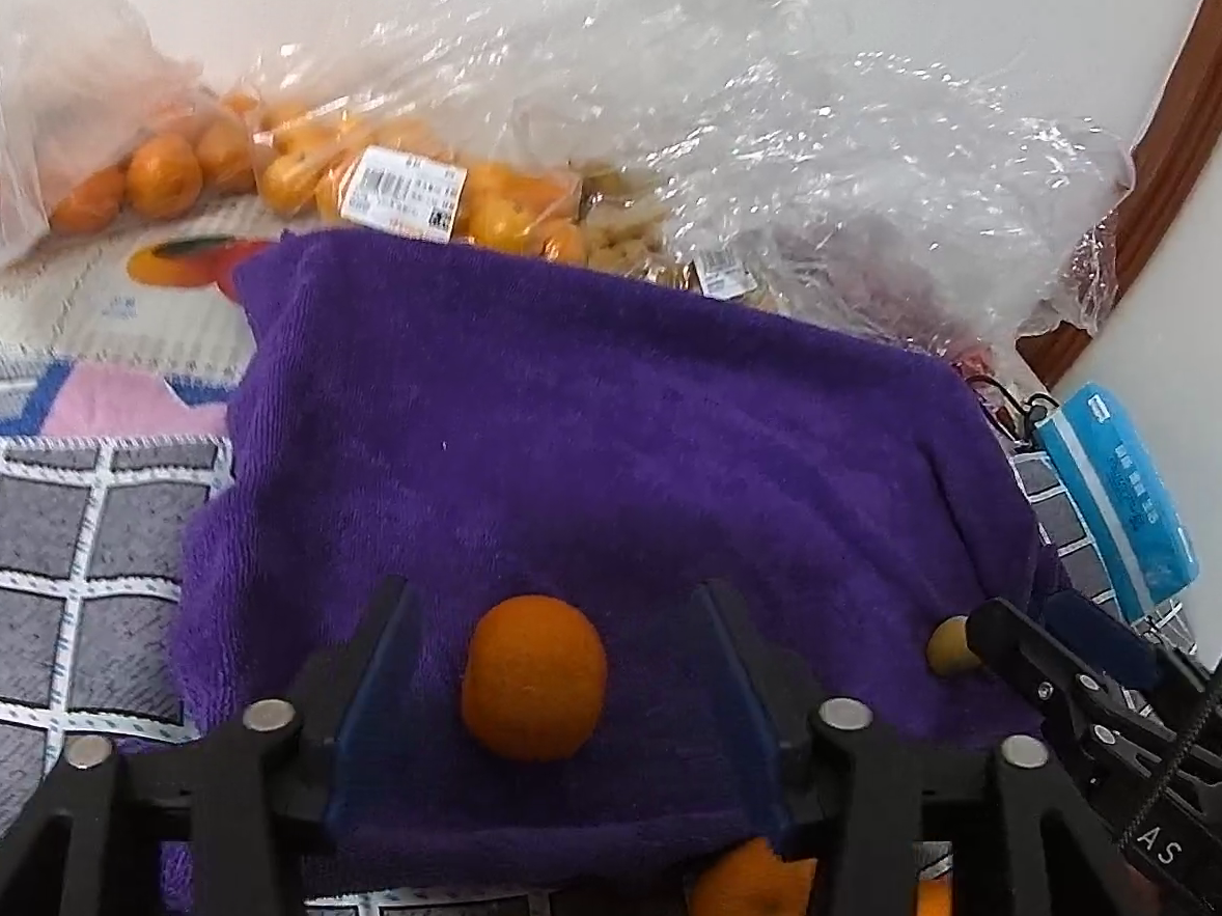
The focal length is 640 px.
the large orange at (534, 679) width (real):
0.032 meters
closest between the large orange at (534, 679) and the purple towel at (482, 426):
the large orange
